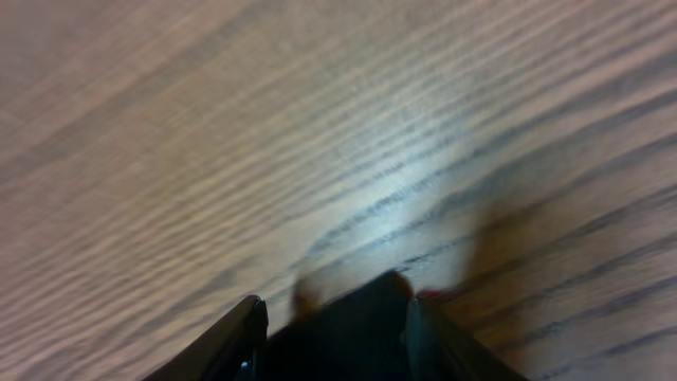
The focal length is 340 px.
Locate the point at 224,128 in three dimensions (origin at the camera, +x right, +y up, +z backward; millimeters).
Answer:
(-41, 23, -128)

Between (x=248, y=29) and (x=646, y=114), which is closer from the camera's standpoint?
(x=646, y=114)

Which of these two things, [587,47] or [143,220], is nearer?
[587,47]

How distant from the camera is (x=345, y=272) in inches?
4.30

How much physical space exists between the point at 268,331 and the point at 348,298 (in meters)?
0.031

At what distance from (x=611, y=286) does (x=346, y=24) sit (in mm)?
109

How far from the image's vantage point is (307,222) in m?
0.115

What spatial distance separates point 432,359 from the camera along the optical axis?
75mm

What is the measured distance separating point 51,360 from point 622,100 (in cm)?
22.9

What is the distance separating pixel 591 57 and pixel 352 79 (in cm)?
6.7

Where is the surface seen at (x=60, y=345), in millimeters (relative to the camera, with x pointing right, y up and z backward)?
(-119, -67, -147)

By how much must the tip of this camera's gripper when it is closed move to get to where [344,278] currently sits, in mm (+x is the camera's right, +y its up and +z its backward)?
(3, 6, -15)

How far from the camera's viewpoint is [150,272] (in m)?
0.134

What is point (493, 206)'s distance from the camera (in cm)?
9.7

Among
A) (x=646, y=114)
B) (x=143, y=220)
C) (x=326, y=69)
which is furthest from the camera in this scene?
(x=143, y=220)

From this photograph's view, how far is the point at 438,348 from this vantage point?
7.0 cm

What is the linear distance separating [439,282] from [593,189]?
0.156 feet

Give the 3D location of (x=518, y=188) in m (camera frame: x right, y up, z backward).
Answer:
(0.051, 0.000, -0.095)

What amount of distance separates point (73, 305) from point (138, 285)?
0.037 m

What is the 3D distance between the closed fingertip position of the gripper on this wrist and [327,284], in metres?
0.017

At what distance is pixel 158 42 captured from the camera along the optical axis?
142 millimetres

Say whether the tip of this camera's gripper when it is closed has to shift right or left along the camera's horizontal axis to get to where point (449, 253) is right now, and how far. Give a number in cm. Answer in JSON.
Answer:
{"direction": "right", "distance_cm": 3.3}

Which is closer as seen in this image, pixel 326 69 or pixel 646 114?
pixel 646 114

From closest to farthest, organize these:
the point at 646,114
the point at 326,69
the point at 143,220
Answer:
the point at 646,114
the point at 326,69
the point at 143,220

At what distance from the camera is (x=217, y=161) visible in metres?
0.128

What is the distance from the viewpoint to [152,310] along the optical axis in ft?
0.434

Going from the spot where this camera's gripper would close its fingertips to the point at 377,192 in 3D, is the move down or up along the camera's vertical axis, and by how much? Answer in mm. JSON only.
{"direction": "up", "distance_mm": 34}
